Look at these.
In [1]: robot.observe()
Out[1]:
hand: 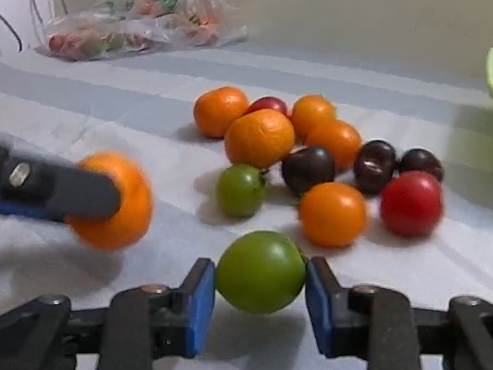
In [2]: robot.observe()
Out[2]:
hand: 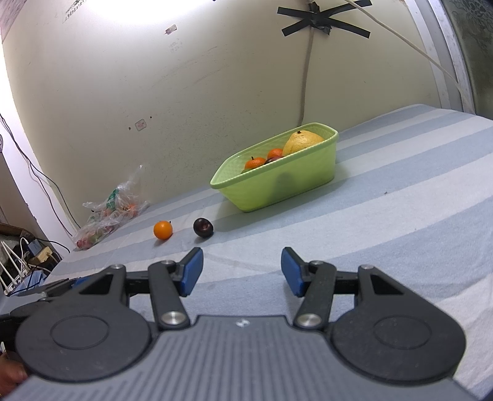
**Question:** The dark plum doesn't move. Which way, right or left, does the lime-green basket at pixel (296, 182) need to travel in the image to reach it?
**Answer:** left

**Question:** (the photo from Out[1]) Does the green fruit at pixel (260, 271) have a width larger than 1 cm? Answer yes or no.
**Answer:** Yes.

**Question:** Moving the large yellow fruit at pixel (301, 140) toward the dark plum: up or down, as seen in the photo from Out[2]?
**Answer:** down

